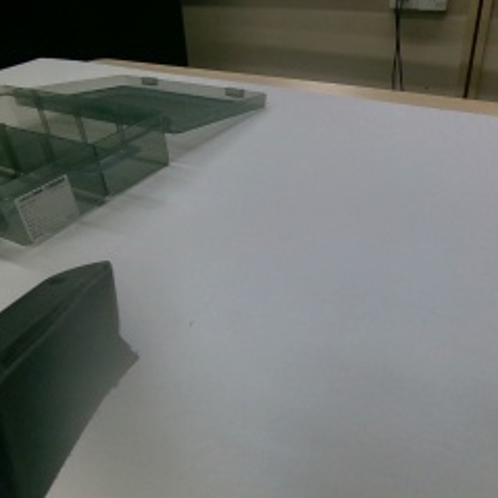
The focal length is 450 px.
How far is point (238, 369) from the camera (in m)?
0.19
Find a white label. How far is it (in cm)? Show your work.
Location: (44, 205)
Edge pixels: (23, 220), (73, 198)
Span in pixels = sqrt((73 - 23)^2 + (220 - 198)^2) = 55 px
Real span: about 3.1 cm
Distance = focal length * real span / span in pixels = 450 * 3.1 / 55 = 25.4 cm
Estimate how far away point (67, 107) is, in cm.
37.6
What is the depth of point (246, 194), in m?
0.30
